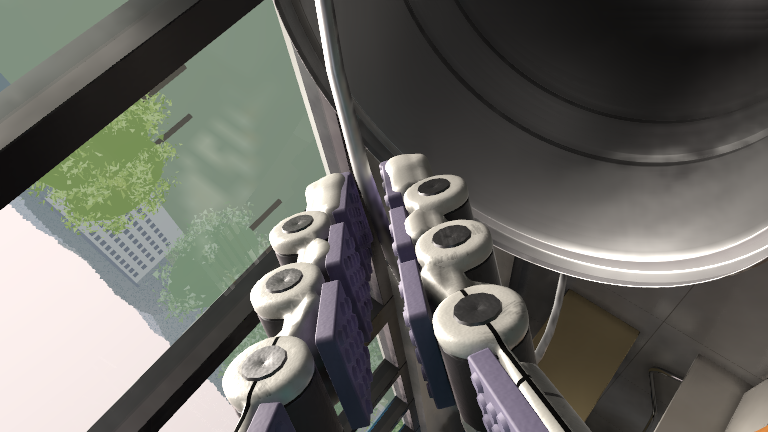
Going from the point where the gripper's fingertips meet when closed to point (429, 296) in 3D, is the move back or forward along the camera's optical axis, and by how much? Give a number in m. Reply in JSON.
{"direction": "back", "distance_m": 0.042}

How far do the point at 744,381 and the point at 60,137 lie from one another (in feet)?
8.38

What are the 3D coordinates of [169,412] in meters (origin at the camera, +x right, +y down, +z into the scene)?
(-0.390, 0.357, 1.062)

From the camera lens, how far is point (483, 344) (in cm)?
8.5

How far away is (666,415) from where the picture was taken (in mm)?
2271

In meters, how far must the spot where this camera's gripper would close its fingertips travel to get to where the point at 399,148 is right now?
0.24

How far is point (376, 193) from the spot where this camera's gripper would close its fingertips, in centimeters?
1.0

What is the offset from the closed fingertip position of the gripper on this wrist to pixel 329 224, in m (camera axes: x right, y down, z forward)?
(-0.011, -0.002, -0.013)

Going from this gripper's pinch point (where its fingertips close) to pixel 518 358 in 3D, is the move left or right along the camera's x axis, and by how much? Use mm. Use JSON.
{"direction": "right", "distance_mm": 22}

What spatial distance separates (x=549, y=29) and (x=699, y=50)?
99 millimetres

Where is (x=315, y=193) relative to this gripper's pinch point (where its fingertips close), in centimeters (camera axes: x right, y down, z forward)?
(-1.6, -1.0, 0.3)

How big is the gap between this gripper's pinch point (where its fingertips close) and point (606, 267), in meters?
0.21

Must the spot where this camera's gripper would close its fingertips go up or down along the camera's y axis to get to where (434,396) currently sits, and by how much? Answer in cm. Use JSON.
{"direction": "down", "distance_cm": 2.8}

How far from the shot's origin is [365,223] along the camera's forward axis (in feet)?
0.54

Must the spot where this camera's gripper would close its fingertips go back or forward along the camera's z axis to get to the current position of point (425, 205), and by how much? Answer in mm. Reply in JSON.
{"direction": "back", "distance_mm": 21}

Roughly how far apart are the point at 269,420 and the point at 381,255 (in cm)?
141.0

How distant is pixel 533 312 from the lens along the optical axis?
3150 millimetres

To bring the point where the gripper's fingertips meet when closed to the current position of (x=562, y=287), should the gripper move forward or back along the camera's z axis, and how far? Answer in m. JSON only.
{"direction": "forward", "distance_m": 0.185}

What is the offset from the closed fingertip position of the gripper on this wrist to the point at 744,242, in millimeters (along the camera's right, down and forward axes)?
(153, 7, 95)

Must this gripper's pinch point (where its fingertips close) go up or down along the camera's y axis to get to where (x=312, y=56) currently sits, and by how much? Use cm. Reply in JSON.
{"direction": "up", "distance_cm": 10.3}
